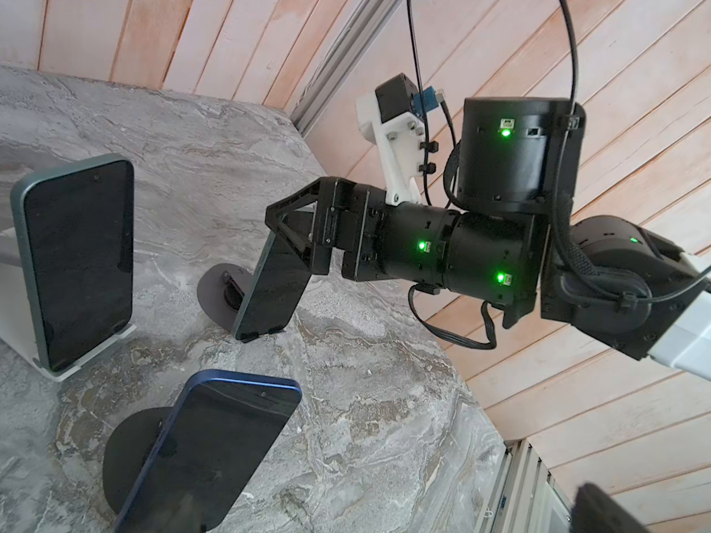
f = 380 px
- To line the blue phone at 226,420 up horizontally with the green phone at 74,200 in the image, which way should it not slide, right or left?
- right
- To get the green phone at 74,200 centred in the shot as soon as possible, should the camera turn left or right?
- left
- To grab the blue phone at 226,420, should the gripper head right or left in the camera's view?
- left
